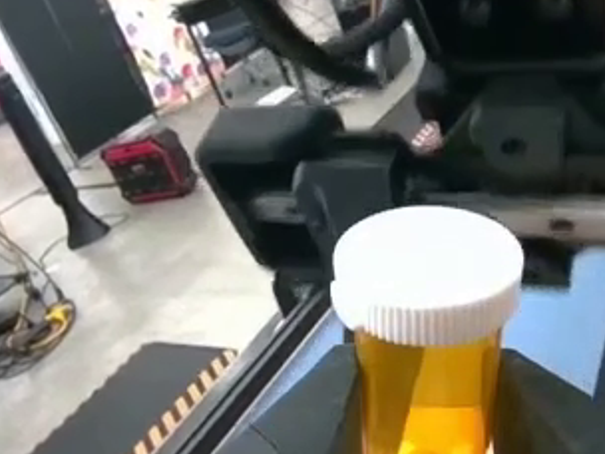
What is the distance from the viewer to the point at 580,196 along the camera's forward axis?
163 millimetres

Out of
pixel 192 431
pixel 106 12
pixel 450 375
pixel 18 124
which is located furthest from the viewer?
pixel 106 12

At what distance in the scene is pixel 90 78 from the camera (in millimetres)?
4685

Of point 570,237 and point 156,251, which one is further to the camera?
point 156,251

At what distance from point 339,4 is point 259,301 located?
2727 mm

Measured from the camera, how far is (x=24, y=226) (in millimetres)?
4240

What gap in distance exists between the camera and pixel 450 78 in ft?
0.567

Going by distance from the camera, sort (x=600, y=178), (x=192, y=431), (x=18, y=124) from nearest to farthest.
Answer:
1. (x=600, y=178)
2. (x=192, y=431)
3. (x=18, y=124)

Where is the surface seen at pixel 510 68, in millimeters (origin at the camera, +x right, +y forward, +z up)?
(54, 163, 40)

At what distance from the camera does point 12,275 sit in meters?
3.337

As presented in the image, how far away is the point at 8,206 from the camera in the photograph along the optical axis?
4480 mm

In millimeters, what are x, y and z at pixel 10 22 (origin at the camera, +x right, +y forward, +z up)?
(-1856, 4412, 1302)

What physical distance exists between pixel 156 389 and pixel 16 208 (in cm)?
274.5

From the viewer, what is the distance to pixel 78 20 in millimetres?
4607

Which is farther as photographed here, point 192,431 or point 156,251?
point 156,251

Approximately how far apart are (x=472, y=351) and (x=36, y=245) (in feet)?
13.736

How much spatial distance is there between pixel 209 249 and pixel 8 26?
2.369m

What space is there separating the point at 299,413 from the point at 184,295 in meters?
2.768

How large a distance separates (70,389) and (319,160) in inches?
99.42

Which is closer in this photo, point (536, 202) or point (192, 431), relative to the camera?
point (536, 202)

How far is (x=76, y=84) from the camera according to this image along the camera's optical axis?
464.2 cm

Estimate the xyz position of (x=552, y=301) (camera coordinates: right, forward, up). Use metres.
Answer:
(0.217, 0.538, -0.065)

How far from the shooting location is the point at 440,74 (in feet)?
0.571
